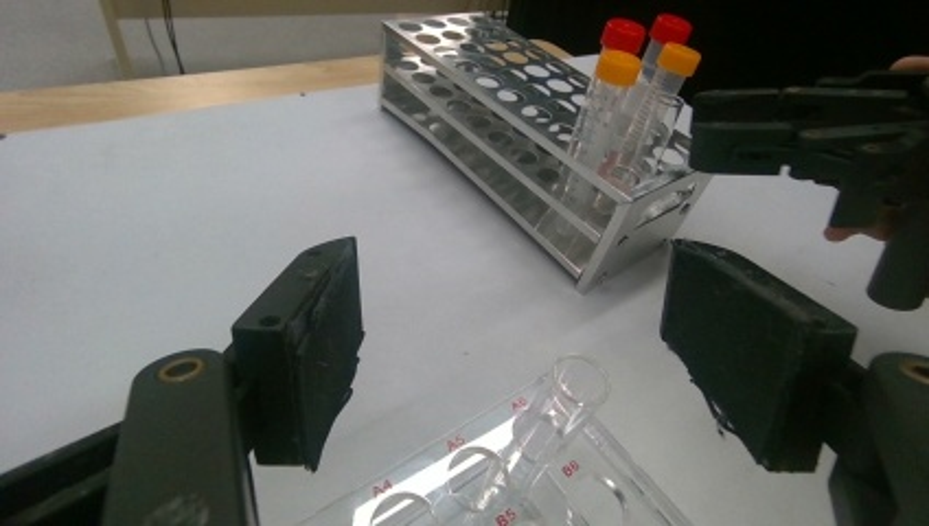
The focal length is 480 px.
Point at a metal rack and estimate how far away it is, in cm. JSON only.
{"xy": [478, 88], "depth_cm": 30.6}
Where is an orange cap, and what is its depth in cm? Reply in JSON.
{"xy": [678, 60], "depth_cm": 25.8}
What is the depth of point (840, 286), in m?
0.34
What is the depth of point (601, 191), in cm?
26.2
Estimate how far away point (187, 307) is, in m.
0.24
